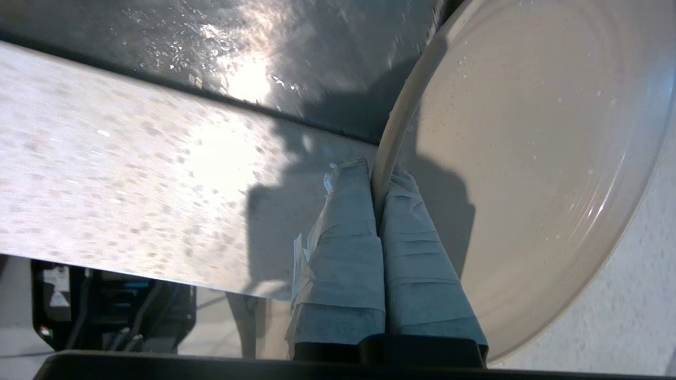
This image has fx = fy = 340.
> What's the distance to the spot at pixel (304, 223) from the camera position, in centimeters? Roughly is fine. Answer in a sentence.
In camera coordinates, the spot at pixel (304, 223) has a depth of 19 centimeters.
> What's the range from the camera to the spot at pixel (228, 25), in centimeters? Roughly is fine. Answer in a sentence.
The z-distance from the camera to the spot at pixel (228, 25) is 19 centimeters.
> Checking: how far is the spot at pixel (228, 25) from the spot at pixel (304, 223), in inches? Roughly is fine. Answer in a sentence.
The real-world distance between the spot at pixel (228, 25) and the spot at pixel (304, 223) is approximately 5 inches.
